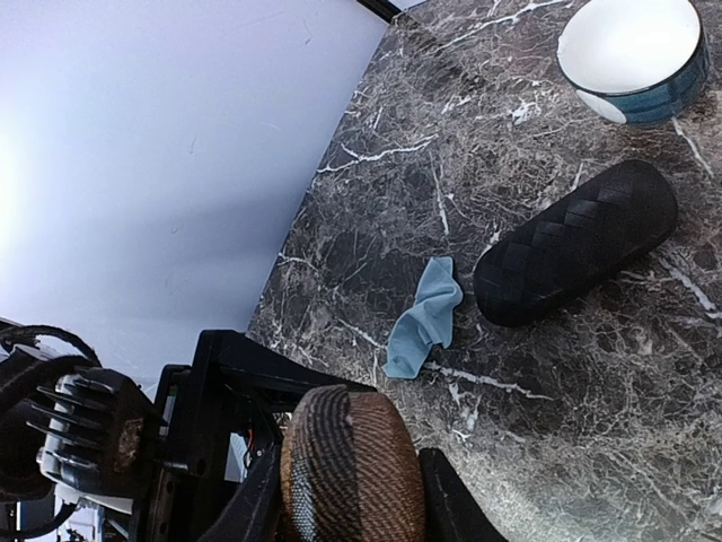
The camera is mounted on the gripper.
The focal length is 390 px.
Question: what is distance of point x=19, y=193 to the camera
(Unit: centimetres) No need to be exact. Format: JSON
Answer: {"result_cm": 48}

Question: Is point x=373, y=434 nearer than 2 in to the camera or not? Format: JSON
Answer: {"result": false}

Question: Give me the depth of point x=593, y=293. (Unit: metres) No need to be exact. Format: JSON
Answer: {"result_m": 0.23}

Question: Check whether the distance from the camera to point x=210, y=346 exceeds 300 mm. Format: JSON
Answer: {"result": false}

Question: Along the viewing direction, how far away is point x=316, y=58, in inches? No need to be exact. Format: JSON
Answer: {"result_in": 25}

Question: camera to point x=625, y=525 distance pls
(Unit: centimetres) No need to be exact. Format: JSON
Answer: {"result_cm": 15}

